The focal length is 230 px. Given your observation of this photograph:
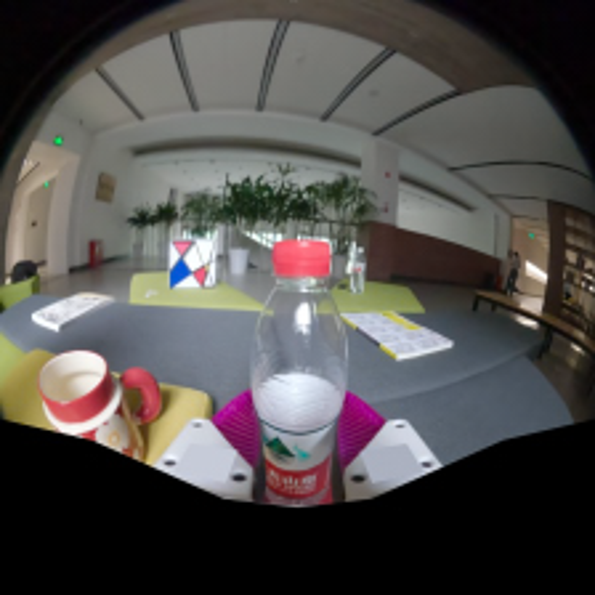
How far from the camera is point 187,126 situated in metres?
3.35

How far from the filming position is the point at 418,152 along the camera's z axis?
395.1 cm

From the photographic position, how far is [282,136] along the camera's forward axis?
425.2cm

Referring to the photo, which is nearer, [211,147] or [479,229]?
[211,147]

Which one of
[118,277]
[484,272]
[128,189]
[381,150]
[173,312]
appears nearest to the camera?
[173,312]

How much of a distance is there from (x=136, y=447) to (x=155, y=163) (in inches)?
294.86

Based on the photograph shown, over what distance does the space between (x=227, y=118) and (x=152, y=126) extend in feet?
5.40

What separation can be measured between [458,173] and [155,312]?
671.4 centimetres

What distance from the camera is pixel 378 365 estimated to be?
0.46 meters

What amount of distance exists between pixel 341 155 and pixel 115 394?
20.476ft

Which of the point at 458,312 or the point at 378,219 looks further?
the point at 378,219

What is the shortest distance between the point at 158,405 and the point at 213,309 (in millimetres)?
566

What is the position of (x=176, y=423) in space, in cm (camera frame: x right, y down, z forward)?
(-13.2, 13.8, 19.8)

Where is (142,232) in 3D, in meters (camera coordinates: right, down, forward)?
(-4.532, -1.874, 5.445)

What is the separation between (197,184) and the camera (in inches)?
267.07

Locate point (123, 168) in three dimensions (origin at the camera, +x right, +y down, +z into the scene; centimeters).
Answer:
(-452.7, -332.6, 393.1)

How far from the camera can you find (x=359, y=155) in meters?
4.85

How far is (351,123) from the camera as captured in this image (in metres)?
3.39

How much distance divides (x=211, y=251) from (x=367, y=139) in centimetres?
473.9

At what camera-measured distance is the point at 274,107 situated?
119.58 inches

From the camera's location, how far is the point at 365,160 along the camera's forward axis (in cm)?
413.8

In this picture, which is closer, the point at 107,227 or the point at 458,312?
the point at 458,312

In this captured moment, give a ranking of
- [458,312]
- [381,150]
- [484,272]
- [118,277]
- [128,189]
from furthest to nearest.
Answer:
1. [484,272]
2. [128,189]
3. [381,150]
4. [118,277]
5. [458,312]
